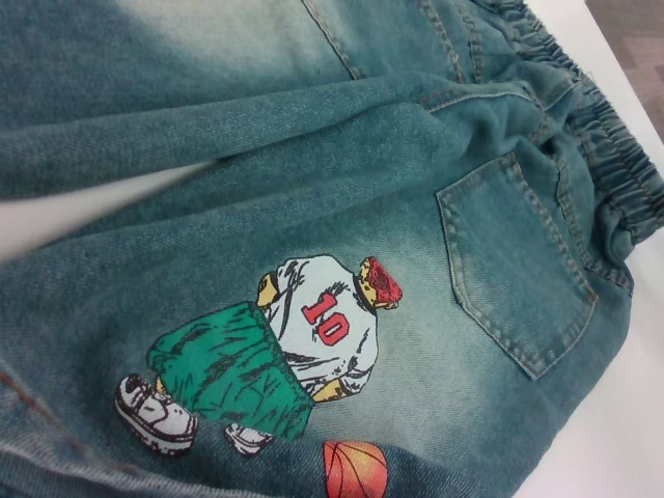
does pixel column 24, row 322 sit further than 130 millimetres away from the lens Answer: yes
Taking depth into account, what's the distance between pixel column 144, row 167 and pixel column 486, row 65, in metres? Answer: The distance is about 0.318 metres.
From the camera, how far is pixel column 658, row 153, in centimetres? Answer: Roughly 68.9 centimetres.
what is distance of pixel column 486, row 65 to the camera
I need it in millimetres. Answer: Around 450 millimetres.
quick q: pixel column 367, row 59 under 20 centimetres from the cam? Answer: no
